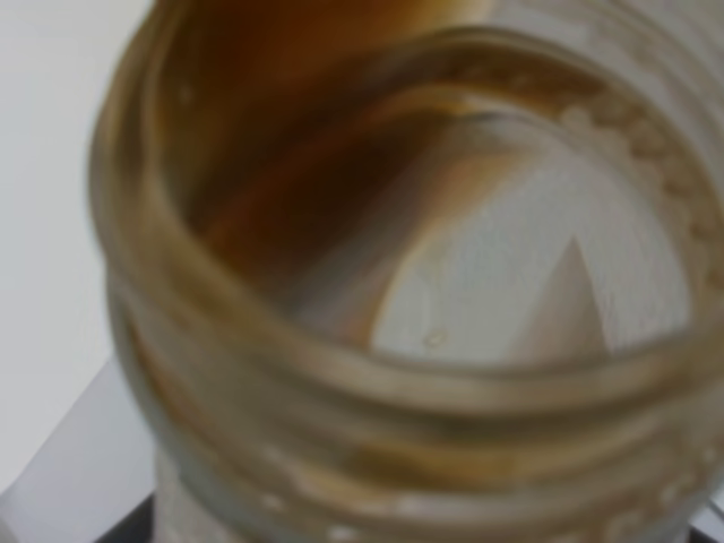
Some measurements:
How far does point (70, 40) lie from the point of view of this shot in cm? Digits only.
19.1

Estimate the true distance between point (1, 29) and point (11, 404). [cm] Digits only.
19.7

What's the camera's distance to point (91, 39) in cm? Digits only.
19.6

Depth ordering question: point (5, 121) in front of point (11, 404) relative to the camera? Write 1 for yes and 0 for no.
1

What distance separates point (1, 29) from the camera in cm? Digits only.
17.3

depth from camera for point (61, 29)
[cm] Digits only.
18.6

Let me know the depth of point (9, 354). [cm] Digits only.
28.6

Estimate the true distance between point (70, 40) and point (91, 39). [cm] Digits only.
0.6

